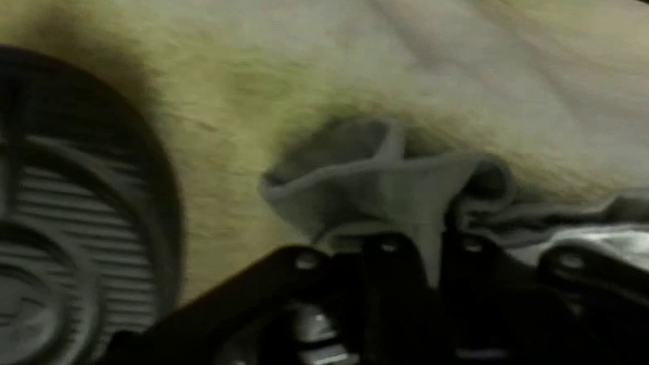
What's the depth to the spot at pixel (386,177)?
136 mm.

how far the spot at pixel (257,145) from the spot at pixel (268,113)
9 mm.

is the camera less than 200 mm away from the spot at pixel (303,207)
Yep.

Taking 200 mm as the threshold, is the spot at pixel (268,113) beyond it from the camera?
Nope.

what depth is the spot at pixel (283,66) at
146 mm.

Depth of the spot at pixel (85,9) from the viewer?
139 mm.

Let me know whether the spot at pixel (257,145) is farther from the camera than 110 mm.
Yep.

